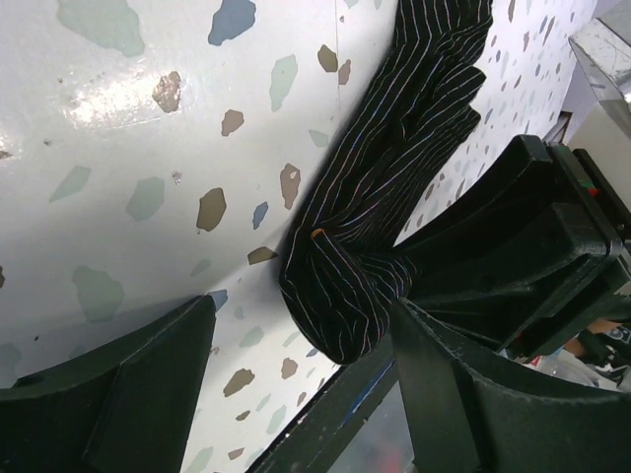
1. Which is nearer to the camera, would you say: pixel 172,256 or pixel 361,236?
Pixel 172,256.
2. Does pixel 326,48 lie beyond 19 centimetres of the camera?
Nope.
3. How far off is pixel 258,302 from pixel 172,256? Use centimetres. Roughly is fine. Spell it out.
Six centimetres.
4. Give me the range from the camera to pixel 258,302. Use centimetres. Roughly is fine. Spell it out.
Eighteen centimetres.
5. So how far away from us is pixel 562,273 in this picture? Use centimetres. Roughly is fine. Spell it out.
Fifteen centimetres.
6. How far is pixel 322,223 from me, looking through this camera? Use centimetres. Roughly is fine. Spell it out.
Eighteen centimetres.
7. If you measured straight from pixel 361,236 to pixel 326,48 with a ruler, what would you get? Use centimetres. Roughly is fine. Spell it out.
Nine centimetres.
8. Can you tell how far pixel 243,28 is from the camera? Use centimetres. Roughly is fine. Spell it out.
Twelve centimetres.
